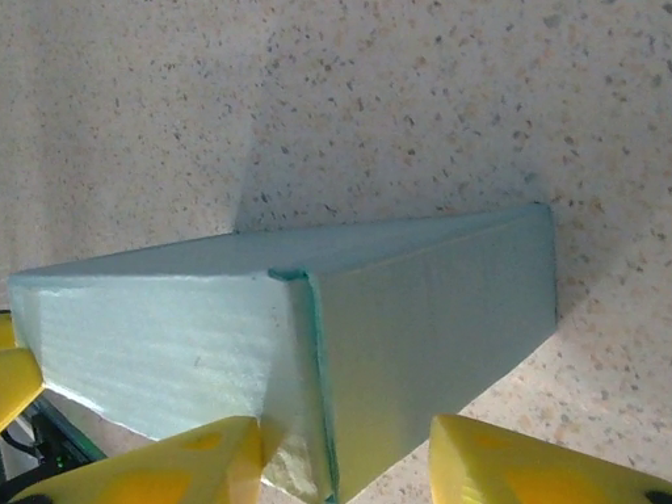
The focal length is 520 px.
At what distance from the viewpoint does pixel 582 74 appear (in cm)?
13.8

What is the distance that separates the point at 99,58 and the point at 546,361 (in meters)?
0.30

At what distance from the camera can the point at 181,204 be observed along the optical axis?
28.1 cm

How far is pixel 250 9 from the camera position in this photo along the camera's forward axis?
8.47 inches

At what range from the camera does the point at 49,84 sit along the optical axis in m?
0.36

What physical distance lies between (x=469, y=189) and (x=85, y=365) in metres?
0.13

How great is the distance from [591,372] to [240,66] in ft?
0.60

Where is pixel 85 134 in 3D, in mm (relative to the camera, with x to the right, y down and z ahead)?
(-167, -78, 341)

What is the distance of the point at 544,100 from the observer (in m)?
0.15

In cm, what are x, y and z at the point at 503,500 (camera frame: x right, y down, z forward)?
(2.0, 3.0, 6.2)

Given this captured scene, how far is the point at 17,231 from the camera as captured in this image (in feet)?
1.57

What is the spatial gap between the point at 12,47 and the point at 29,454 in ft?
1.49

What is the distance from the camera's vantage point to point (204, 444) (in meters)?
0.08

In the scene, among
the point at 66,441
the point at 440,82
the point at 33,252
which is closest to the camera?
the point at 440,82

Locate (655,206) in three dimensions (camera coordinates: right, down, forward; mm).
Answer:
(83, -12, 133)

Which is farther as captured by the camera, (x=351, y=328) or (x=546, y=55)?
(x=546, y=55)

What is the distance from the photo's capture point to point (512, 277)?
0.428ft

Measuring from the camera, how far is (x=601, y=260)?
0.14m

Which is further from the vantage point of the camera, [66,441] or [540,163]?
[66,441]

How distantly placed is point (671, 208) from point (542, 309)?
1.66 inches

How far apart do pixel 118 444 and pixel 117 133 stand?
0.26 metres

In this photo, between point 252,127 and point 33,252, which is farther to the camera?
point 33,252

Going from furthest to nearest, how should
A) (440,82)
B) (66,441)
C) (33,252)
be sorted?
(66,441)
(33,252)
(440,82)
